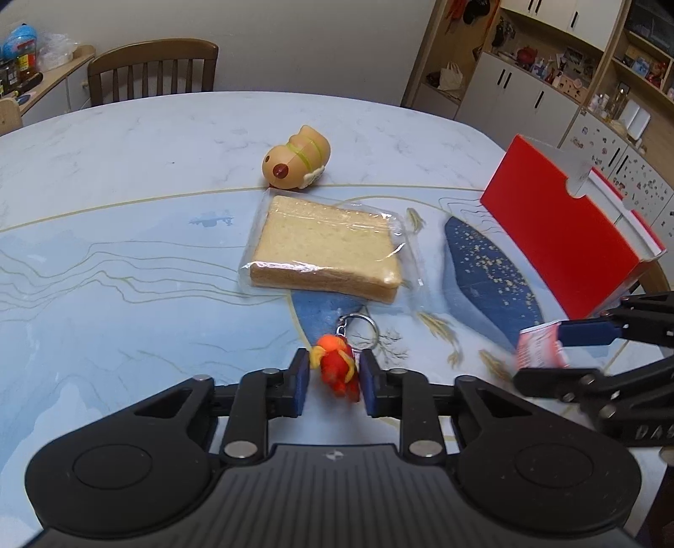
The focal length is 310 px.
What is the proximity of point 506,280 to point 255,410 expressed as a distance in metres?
0.292

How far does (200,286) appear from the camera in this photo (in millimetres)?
208

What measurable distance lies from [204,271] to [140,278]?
50mm

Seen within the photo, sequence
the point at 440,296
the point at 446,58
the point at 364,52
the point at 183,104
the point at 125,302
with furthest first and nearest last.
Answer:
the point at 446,58, the point at 364,52, the point at 183,104, the point at 440,296, the point at 125,302

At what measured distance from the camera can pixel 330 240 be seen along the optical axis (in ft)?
0.755

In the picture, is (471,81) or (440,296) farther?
(471,81)

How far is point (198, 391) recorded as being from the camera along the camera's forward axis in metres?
0.087

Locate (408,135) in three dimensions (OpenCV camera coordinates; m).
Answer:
(0.123, -0.239, 0.474)

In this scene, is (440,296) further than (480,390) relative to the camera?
Yes

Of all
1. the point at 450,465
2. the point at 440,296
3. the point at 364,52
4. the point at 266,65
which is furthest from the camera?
the point at 364,52

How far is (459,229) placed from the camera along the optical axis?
0.326 metres

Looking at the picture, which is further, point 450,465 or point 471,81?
point 471,81

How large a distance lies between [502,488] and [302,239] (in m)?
0.202

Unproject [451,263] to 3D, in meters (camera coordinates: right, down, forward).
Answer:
(0.111, -0.017, 0.284)

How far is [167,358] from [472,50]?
3.124m

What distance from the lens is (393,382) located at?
103 millimetres

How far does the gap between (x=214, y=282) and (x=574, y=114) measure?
2.321 meters

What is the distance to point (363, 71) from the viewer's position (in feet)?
3.687

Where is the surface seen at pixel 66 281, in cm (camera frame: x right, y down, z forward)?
(-20.5, 0.1, 17.8)

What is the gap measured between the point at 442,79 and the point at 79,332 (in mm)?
3263

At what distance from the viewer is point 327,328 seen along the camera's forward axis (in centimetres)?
21.0

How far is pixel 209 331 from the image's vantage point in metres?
0.188

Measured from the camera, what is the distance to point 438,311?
242mm
